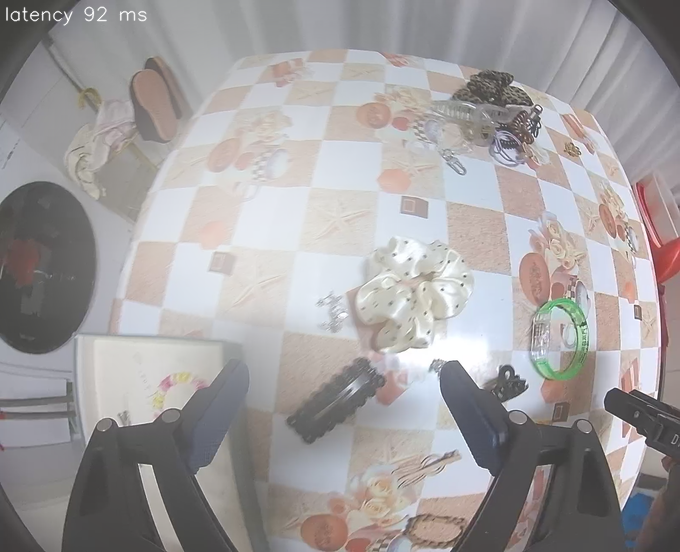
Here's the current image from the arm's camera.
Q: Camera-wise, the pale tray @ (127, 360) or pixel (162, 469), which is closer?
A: pixel (162, 469)
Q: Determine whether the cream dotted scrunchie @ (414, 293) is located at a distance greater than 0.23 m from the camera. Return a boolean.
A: False
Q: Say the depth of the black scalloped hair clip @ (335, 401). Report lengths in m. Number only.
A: 0.181
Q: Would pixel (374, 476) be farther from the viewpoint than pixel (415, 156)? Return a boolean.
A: False
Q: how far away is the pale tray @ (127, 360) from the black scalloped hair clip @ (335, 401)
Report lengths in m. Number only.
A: 0.212
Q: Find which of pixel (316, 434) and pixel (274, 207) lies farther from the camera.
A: pixel (274, 207)
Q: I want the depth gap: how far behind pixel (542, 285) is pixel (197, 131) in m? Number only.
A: 0.064
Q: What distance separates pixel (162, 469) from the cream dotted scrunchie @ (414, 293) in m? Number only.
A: 0.168
